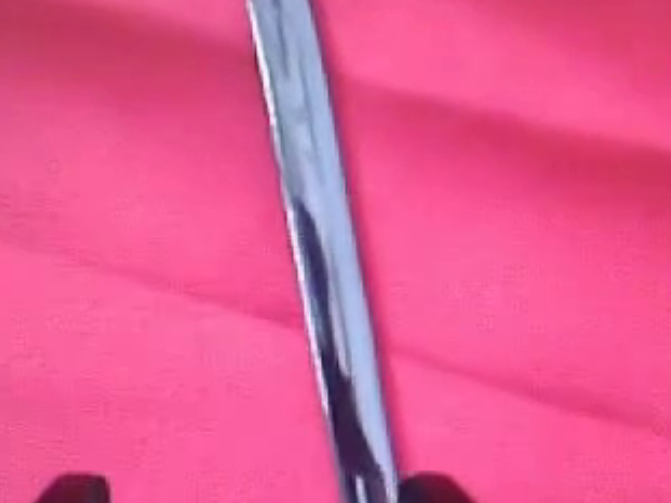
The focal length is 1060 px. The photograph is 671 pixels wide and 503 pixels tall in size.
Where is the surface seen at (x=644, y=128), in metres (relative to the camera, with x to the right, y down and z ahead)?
(0.051, -0.021, 0.183)

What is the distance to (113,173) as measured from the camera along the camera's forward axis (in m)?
0.173

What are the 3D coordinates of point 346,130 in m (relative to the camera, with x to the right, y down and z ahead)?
(0.002, -0.020, 0.178)

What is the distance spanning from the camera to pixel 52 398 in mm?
171

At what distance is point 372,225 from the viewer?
0.178 meters

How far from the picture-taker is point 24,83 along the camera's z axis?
172 millimetres

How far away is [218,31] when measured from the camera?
0.176 m

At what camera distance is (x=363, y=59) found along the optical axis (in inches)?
7.04

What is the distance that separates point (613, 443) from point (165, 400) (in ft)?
0.244

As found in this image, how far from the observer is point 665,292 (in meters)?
0.182

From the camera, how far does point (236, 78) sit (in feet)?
0.577

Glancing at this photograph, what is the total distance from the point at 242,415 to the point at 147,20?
0.067m

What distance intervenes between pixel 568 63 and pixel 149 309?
81mm

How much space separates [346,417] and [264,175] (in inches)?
1.66

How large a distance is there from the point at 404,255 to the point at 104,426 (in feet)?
0.187

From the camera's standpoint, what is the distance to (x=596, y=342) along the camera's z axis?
0.594 feet

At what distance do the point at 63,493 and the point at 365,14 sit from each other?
0.334ft

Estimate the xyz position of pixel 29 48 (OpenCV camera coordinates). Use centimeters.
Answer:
(-5.0, -3.3, 17.2)
